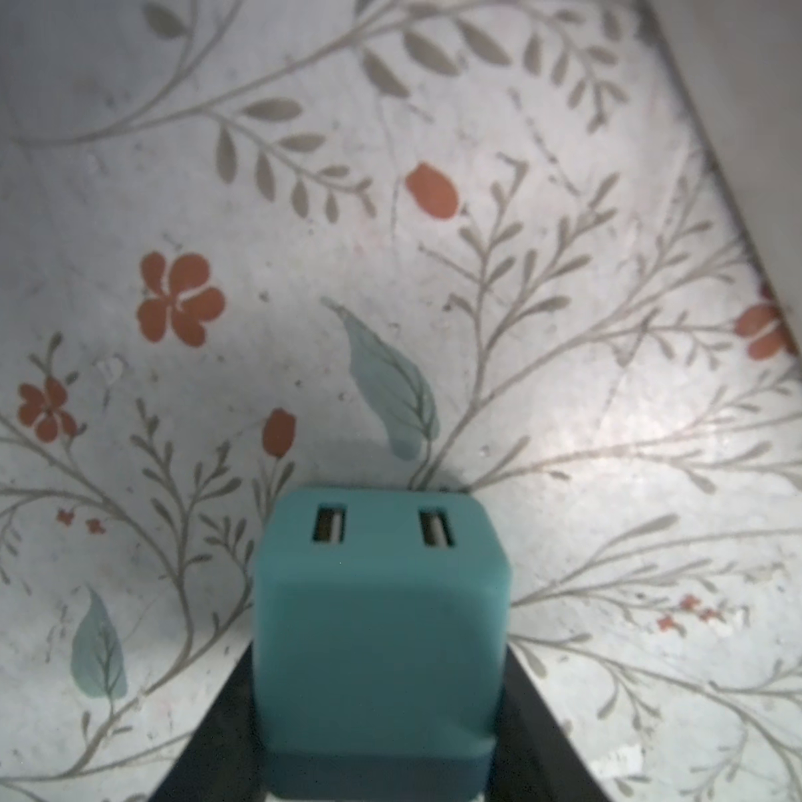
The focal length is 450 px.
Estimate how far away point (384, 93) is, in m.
0.070
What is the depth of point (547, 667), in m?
0.101
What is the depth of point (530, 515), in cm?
9.0
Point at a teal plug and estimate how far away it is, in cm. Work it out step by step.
Location: (383, 569)
Edge pixels: (255, 641), (505, 651)
Size in pixels = √((505 − 255)² + (651 − 641)²) = 250 px
True size ≈ 3.9 cm
Distance = focal length × true size / size in pixels = 450 × 3.9 / 250 = 7.0 cm
